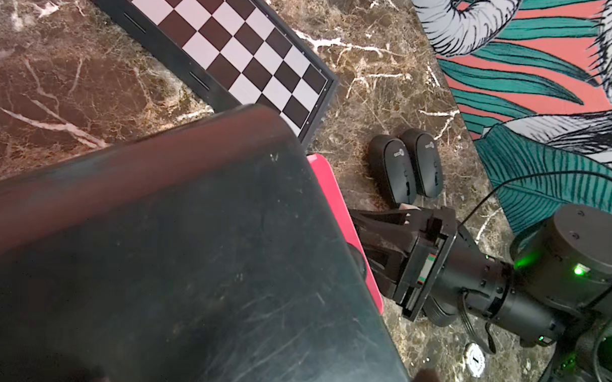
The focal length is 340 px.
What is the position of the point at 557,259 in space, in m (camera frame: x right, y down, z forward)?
(0.175, 0.046, 0.264)

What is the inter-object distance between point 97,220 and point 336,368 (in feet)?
0.342

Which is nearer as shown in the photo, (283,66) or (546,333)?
(546,333)

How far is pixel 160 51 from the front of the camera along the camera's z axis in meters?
0.314

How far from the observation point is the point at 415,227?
32.5 cm

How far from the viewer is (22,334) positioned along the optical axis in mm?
83

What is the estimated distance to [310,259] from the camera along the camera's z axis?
0.143m

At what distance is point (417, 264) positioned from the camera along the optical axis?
0.315 metres

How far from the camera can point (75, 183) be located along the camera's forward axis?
0.105 meters

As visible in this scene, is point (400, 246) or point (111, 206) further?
point (400, 246)

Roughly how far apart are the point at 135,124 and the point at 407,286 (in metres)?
0.287

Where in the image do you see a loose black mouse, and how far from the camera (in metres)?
(395, 165), 0.447 metres

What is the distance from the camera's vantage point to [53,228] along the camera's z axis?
9.5cm

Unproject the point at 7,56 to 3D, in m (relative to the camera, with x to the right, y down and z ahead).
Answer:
(-0.243, -0.103, 0.248)

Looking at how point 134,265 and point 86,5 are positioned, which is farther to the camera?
point 86,5

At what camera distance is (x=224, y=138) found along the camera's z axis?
14.0 cm

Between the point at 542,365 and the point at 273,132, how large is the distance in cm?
63.4

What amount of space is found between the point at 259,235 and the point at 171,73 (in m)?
0.264
